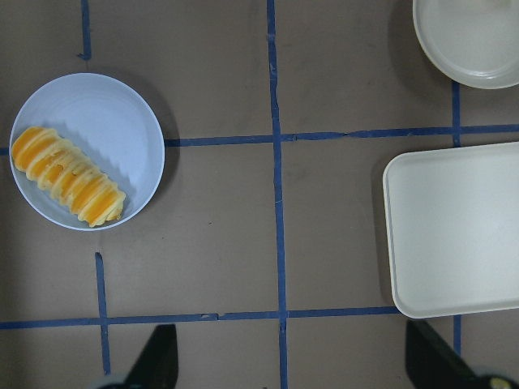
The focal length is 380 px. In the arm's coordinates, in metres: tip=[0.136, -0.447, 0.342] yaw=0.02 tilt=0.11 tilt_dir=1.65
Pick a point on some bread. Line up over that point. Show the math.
Bread: pixel (51, 161)
Where the gripper would land: (273, 237)
Error right in the picture ~ -0.269 m
Error up in the picture ~ 0.105 m
Picture right, in the arm's axes = (cos(yaw), sin(yaw)) = (cos(0.02), sin(0.02)) = (1.000, 0.020)
Picture up, in the arm's axes = (-sin(yaw), cos(yaw)) = (-0.020, 1.000)
Move = error right * picture right + error up * picture up = -0.269 * (1.000, 0.020) + 0.105 * (-0.020, 1.000) = (-0.271, 0.100) m
New position = tip + move = (0.136, -0.447) + (-0.271, 0.100) = (-0.135, -0.347) m
Length of the move = sqrt((-0.271)**2 + 0.100**2) = 0.289 m
Already lined up (within 0.02 m)? 0.289 >= 0.02, so no
